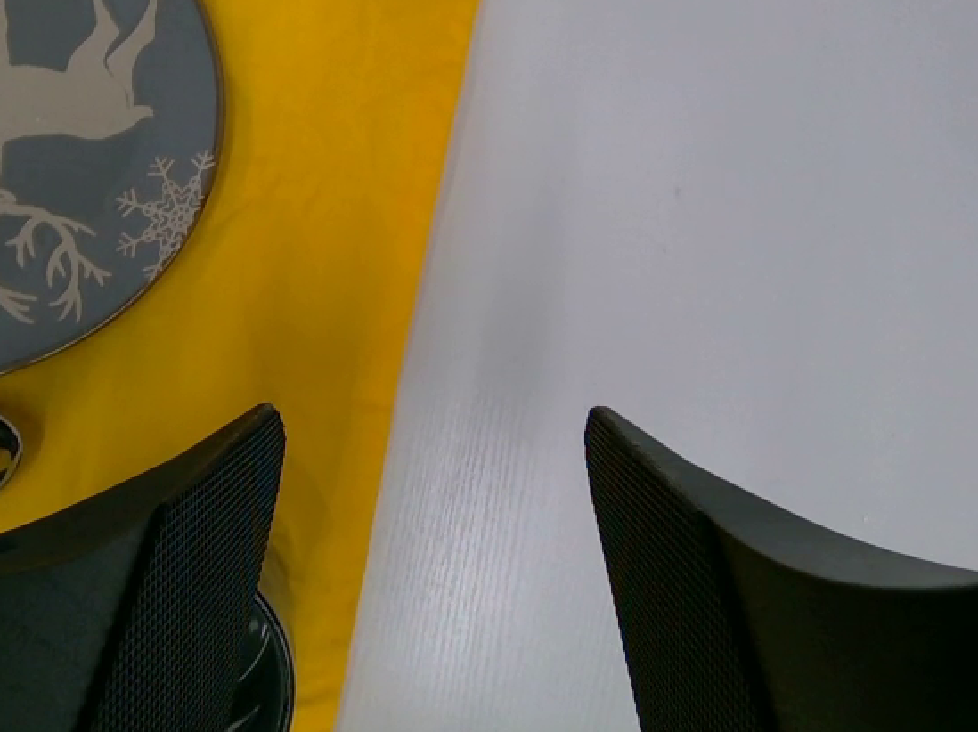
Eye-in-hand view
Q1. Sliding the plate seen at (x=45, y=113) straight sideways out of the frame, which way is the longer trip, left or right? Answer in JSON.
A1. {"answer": "right"}

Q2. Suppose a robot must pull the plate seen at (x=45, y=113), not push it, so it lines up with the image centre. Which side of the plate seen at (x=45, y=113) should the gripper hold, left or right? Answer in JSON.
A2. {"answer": "right"}

